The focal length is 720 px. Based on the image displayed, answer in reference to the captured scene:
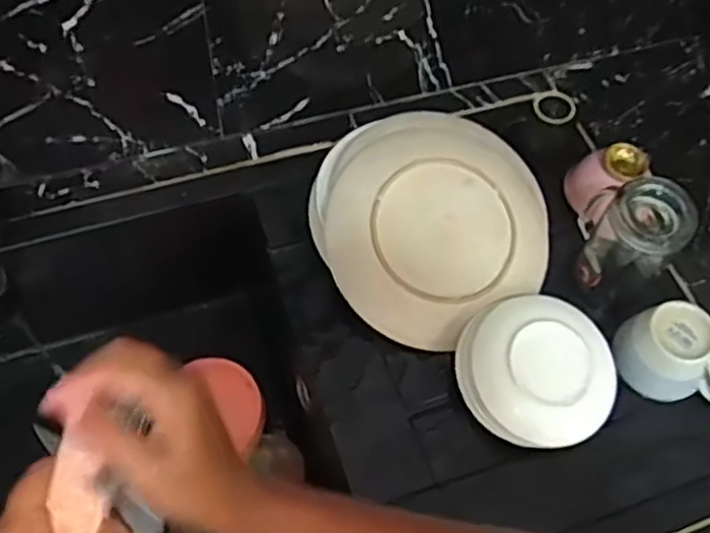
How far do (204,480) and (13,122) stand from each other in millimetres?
463

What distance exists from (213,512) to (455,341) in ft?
1.15

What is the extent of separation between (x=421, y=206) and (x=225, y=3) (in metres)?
0.26

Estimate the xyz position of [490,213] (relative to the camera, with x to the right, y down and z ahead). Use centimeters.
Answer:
(13.5, -5.3, 71.8)

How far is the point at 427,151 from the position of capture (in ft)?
2.35

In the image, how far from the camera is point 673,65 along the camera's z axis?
3.092 feet

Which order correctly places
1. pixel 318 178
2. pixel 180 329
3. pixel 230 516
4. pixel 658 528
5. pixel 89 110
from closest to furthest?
pixel 230 516
pixel 658 528
pixel 89 110
pixel 318 178
pixel 180 329

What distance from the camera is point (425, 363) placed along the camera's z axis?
27.35 inches

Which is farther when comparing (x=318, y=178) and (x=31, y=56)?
(x=318, y=178)

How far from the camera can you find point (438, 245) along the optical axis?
2.295 feet

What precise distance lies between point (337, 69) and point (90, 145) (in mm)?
271

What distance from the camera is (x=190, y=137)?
77.9 centimetres

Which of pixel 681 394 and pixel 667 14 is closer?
pixel 681 394

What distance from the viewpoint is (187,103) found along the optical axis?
75.0 cm

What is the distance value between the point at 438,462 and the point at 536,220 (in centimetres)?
26.8

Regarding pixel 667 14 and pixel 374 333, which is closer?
pixel 374 333

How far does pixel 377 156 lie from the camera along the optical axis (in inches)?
28.52

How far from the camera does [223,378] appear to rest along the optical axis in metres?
0.82

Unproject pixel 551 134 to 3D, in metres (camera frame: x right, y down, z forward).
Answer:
(0.216, -0.145, 0.794)

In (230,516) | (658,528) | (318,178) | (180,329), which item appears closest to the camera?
(230,516)

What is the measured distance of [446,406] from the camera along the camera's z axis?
67.6 centimetres

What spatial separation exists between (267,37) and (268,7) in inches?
1.34

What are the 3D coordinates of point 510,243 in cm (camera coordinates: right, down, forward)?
(15.6, -2.3, 72.1)
